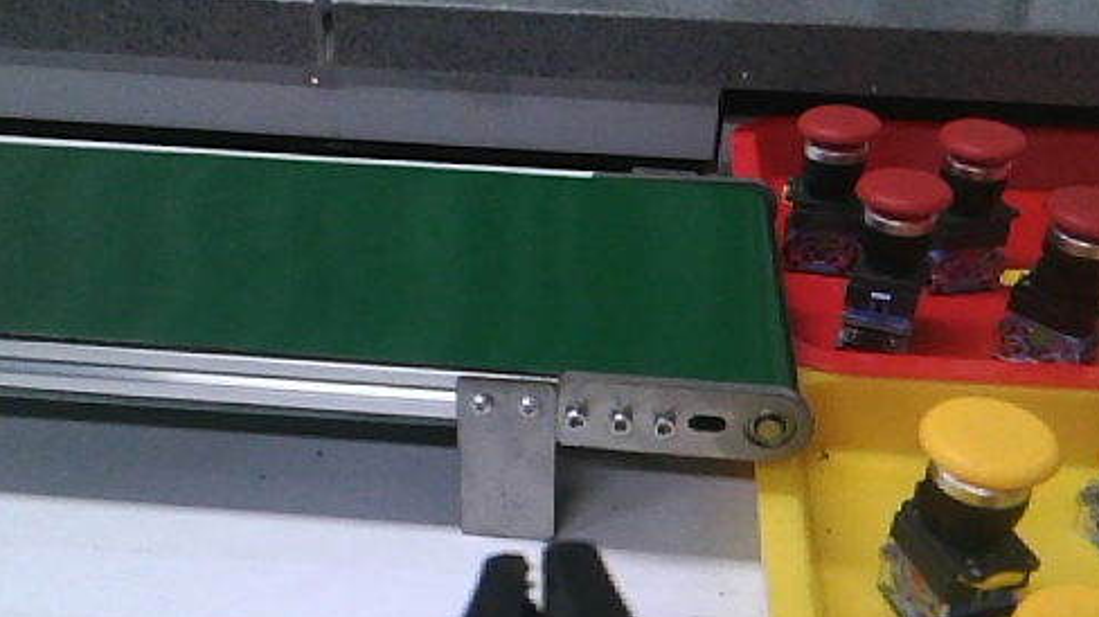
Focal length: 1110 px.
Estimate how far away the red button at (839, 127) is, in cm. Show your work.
Real size ≈ 3.7 cm
Opposite edges: (798, 127), (881, 127)
Size in the image = 881 − 798 = 83 px
Distance from the camera = focal length × real size / size in the image = 1110 × 3.7 / 83 = 49.5 cm
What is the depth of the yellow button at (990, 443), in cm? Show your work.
Real size ≈ 3.6 cm
Opposite edges: (922, 443), (1057, 443)
Size in the image = 1057 − 922 = 135 px
Distance from the camera = focal length × real size / size in the image = 1110 × 3.6 / 135 = 29.6 cm
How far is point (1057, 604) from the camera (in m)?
0.265
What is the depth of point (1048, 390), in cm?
41.5
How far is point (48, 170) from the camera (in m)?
0.480
